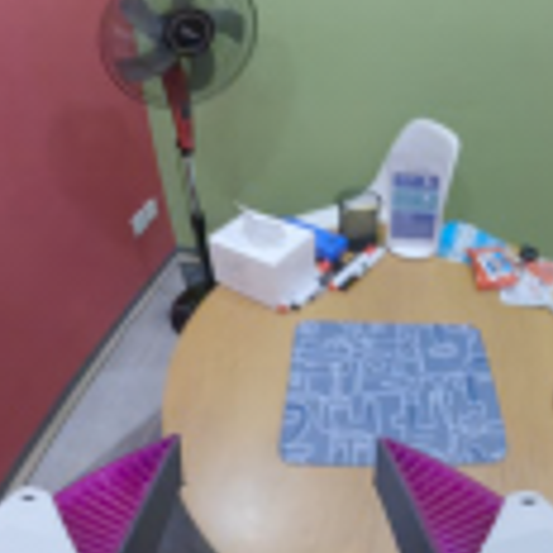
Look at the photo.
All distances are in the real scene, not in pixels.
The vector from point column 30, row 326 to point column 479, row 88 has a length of 1.72 meters.
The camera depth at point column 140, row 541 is 0.10 meters.
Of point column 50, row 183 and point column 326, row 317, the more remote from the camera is point column 50, row 183.
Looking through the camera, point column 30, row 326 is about 1.22 meters away.
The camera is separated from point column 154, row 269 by 1.92 meters.
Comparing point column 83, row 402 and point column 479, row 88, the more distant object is point column 83, row 402.
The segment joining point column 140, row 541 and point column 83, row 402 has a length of 1.57 meters.
